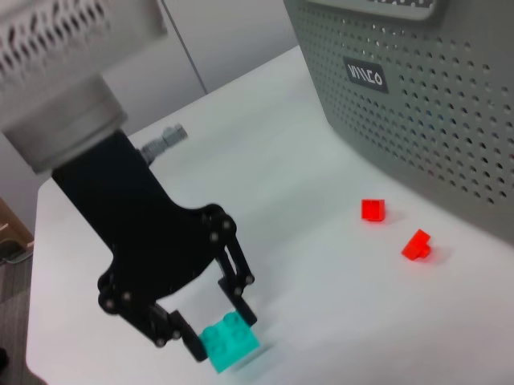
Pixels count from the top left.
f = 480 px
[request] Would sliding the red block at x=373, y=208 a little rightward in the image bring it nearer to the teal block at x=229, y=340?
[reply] no
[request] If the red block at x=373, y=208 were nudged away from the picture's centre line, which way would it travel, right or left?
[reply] right
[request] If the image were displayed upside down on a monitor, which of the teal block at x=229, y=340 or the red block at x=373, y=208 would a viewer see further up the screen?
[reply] the teal block
